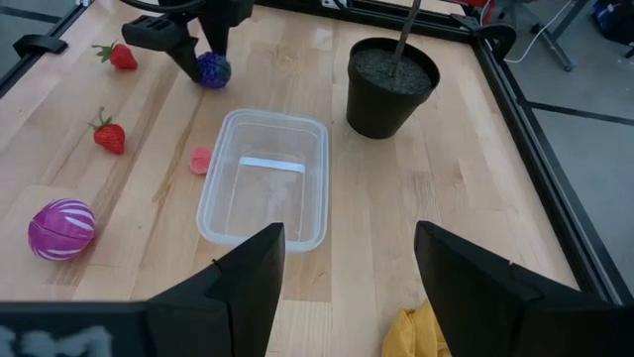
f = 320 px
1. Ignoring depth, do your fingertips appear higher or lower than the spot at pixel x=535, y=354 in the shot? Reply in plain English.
The fingertips are higher in the shot.
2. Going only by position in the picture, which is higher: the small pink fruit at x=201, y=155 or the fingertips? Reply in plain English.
The small pink fruit at x=201, y=155 is higher in the picture.
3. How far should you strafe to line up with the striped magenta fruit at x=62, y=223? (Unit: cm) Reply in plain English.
The lateral move that lines the hand up with the striped magenta fruit at x=62, y=223 is 23.2 centimeters left.
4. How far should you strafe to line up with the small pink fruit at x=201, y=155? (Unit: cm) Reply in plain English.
The lateral move that lines the hand up with the small pink fruit at x=201, y=155 is 14.8 centimeters left.
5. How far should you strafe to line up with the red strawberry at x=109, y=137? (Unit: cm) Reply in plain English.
The lateral move that lines the hand up with the red strawberry at x=109, y=137 is 24.7 centimeters left.
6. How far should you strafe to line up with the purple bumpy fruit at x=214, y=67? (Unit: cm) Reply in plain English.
The lateral move that lines the hand up with the purple bumpy fruit at x=214, y=67 is 15.3 centimeters left.
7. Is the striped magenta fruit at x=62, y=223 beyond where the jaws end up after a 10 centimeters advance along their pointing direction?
yes
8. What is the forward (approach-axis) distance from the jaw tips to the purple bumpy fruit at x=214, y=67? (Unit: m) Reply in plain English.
For the fingertips to be even with the purple bumpy fruit at x=214, y=67, the arm must advance 0.368 meters.
